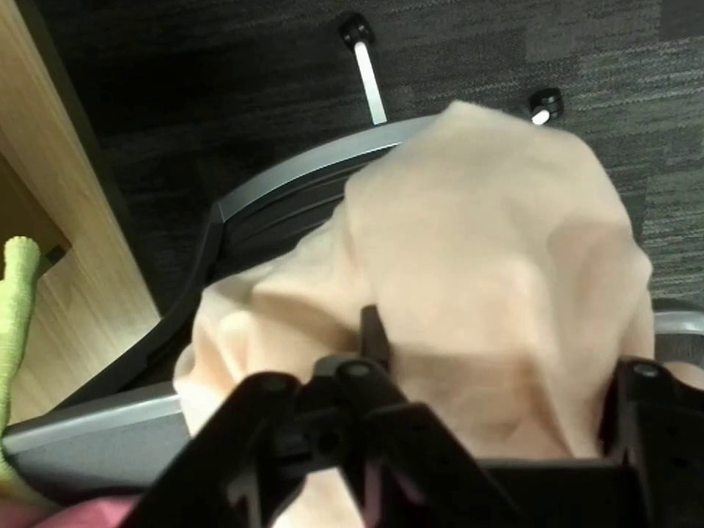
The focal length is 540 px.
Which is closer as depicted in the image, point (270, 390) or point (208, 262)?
point (270, 390)

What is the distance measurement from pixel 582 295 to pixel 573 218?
0.023 m

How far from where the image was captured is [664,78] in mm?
1129

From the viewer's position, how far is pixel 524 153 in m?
0.157

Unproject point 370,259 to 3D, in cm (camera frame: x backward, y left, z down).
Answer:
(-15.1, -0.5, -0.1)

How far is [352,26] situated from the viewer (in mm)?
1083

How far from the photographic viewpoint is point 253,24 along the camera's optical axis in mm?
1147

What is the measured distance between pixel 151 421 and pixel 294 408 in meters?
0.123

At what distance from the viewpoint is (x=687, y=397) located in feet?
0.386

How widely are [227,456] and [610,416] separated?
0.089 m

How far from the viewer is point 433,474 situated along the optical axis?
0.083 meters

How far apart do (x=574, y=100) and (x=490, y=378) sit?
119.4 centimetres

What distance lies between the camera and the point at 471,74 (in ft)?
3.809

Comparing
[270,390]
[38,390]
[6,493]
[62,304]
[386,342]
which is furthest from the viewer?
[38,390]

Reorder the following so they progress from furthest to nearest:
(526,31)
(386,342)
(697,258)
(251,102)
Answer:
(697,258) > (251,102) > (526,31) > (386,342)

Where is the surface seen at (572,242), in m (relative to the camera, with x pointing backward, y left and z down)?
(-0.147, -0.061, -0.006)

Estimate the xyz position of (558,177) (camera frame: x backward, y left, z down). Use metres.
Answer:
(-0.152, -0.059, -0.025)

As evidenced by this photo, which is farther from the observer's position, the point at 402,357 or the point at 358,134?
the point at 358,134

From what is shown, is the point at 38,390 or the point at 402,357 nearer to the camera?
the point at 402,357

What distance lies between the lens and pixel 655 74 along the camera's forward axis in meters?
1.128

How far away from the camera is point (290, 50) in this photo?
3.825ft

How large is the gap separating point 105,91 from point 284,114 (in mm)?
411

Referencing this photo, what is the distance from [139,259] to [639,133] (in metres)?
1.102
